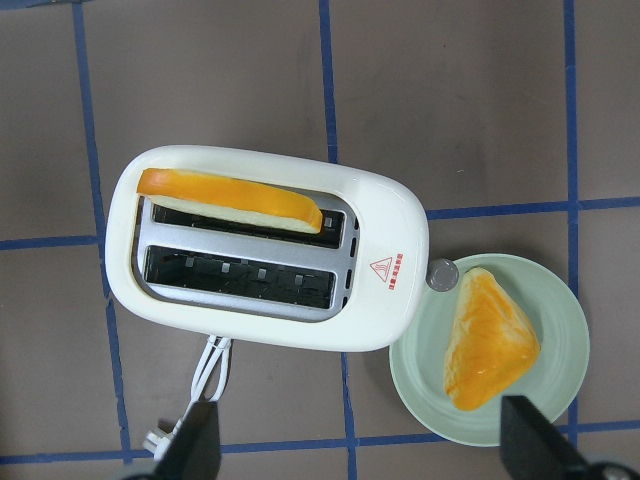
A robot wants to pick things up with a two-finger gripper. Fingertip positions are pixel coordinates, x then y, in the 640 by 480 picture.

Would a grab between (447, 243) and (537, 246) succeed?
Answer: No

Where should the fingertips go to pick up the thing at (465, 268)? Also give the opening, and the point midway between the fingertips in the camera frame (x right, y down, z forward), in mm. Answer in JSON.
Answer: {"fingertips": [[446, 328], [536, 329]], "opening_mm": 90, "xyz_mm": [169, 89, 465]}

